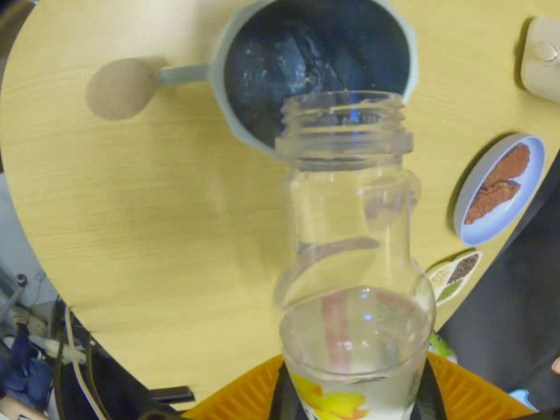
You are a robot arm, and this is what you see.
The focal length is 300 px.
### Quick one: depth of point (532, 211)?
(A) 22.0 in
(B) 13.8 in
(C) 8.7 in
A

### What's the distance from my viewpoint to point (449, 246)?
(A) 11.1 in
(B) 7.6 in
(C) 16.1 in
(D) 5.2 in
C

### What margin of depth does point (221, 365) have over point (167, 193)?
(A) 15.3 in
(B) 7.8 in
B

